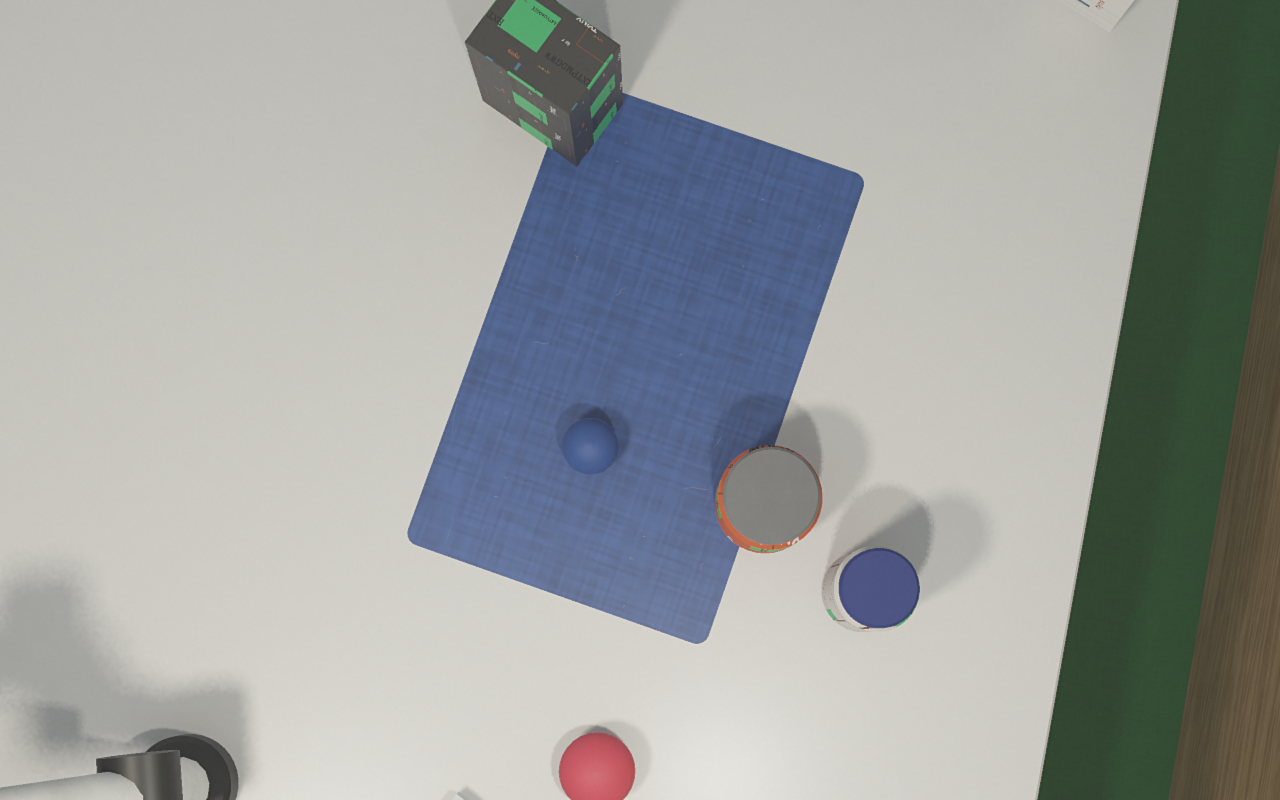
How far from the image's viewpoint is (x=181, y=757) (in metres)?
1.474

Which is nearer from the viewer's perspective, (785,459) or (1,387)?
(785,459)

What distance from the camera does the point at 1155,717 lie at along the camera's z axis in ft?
7.060

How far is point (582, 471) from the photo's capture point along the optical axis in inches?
59.27

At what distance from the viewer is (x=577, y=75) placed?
140.5cm

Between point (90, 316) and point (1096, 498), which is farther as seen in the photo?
point (1096, 498)

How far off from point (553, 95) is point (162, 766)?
530 mm

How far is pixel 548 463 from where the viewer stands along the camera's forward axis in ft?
5.034

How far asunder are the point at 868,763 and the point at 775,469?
0.806ft

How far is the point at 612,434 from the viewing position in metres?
1.505

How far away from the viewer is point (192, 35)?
1.575 m

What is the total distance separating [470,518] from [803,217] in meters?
0.346

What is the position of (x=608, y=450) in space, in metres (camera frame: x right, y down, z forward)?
(-0.023, 0.038, 1.498)

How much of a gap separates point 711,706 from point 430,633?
0.720ft

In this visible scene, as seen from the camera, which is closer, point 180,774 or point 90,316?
point 180,774

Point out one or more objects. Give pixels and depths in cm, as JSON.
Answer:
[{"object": "jar", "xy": [871, 589], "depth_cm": 139.5}]

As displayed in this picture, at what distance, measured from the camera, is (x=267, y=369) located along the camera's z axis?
1.544 metres

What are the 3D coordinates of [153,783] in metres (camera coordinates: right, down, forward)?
(-0.324, 0.256, 1.339)
